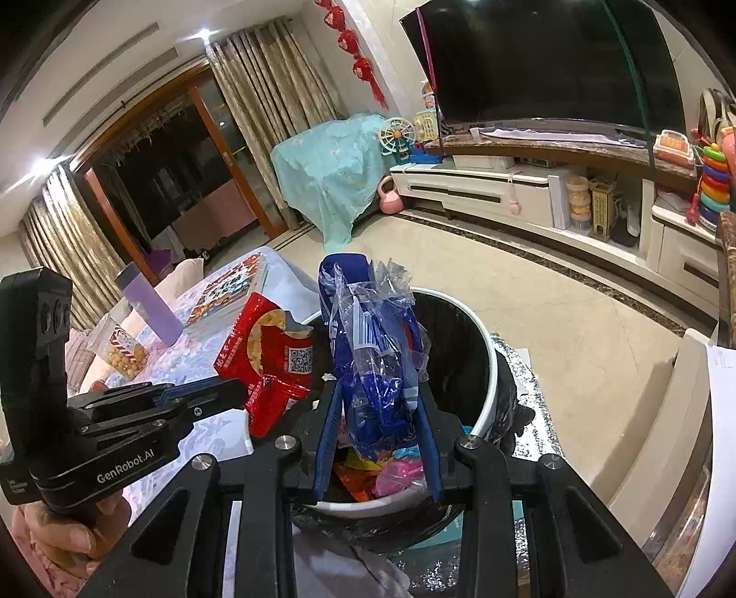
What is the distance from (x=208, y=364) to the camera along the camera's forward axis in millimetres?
361

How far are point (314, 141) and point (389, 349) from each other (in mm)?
2251

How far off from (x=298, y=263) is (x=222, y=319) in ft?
4.928

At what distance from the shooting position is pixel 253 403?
15.5cm

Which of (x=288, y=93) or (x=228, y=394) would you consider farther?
(x=288, y=93)

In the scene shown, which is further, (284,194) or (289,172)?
(284,194)

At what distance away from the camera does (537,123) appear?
0.782m

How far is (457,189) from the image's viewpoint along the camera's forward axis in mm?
1231

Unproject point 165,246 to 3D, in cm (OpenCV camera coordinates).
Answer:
(-275.6, -91.7, 292.6)

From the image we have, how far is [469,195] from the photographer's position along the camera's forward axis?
46.68 inches

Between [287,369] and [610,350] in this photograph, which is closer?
[287,369]

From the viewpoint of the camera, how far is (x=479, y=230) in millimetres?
1279

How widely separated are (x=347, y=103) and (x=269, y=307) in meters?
2.729

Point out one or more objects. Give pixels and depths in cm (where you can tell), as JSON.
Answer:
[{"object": "bin", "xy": [487, 391]}, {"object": "crumpled blue plastic wrapper", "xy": [372, 349], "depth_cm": 11.1}, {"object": "snack cup", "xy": [120, 349]}, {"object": "red bag", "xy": [272, 359], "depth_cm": 16.3}, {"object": "purple bottle", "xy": [147, 303], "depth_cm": 43.0}]

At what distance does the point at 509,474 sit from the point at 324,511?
0.113 m

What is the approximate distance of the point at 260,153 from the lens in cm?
206.4

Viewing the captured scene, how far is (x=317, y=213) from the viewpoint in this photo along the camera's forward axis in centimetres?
182.1

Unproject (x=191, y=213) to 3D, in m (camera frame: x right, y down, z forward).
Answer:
(-2.384, -1.338, 2.967)
